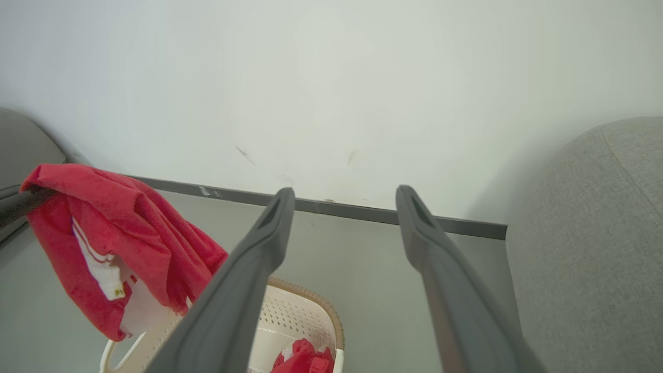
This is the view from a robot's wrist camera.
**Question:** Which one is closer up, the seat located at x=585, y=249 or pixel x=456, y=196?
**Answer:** seat located at x=585, y=249

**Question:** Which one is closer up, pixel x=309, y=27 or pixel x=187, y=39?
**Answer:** pixel x=309, y=27

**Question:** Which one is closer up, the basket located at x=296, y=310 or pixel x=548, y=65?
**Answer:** pixel x=548, y=65

